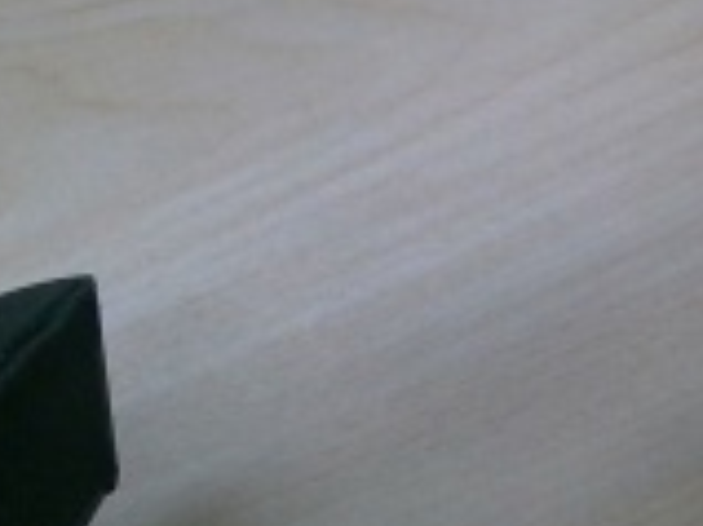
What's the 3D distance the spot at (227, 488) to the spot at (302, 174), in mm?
Around 43 mm

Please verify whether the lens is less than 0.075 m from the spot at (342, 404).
No

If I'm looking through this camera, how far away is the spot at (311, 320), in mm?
Around 122 mm

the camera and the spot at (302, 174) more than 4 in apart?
Yes

